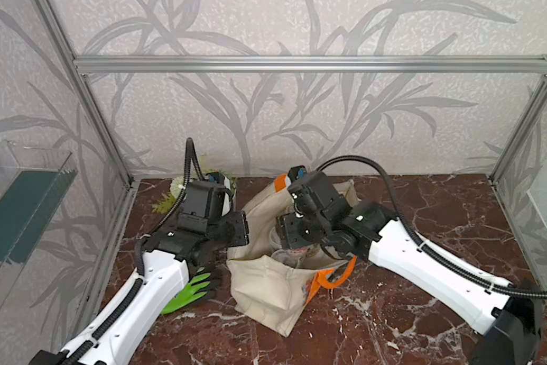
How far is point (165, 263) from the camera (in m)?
0.544
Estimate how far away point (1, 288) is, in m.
0.615
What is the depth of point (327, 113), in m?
1.098
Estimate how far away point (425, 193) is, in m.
1.191
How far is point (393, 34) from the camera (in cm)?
93.1
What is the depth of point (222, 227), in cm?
70.5
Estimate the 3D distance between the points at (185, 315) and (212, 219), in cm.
39.8
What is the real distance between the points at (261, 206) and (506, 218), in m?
0.742
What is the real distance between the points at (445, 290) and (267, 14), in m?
0.725
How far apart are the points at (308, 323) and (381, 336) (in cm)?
17.1
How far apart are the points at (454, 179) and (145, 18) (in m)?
0.986
